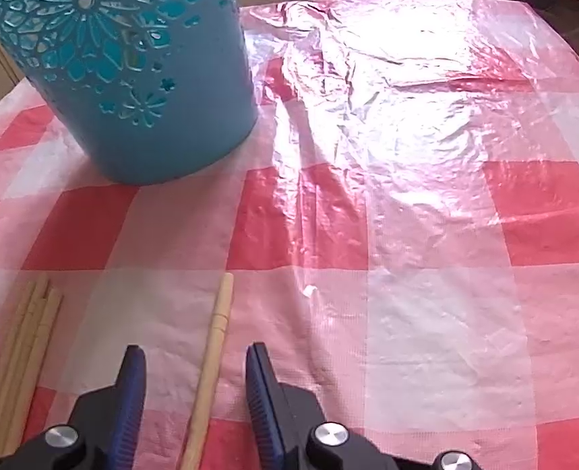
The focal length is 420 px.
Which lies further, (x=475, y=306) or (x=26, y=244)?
(x=26, y=244)

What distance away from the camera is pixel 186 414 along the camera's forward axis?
120 millimetres

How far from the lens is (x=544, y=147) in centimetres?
17.2

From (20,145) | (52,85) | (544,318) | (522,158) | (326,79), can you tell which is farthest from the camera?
(20,145)

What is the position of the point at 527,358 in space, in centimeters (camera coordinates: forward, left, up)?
(11.4, -7.9, -3.7)

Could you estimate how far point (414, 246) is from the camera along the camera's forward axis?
0.493ft

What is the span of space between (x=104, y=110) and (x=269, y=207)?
82 mm

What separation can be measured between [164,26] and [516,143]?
165 mm

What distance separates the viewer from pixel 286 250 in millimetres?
157

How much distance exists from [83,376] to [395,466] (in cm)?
11.3

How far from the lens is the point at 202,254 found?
163mm

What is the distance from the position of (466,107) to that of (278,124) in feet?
0.33

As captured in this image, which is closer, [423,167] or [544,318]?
[544,318]

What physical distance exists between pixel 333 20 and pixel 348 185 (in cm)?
18.4

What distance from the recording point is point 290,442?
0.262 feet

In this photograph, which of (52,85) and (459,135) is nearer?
(52,85)

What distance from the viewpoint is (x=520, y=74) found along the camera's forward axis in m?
0.21

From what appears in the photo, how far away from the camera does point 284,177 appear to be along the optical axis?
0.606ft

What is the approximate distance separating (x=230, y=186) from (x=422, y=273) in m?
0.09

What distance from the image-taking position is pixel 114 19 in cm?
12.9

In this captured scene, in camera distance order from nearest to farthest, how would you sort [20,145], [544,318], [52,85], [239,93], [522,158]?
[544,318]
[52,85]
[522,158]
[239,93]
[20,145]

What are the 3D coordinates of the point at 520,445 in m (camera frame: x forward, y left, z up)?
(0.097, -0.072, -0.058)

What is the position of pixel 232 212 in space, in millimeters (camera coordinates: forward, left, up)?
(176, 24, 10)
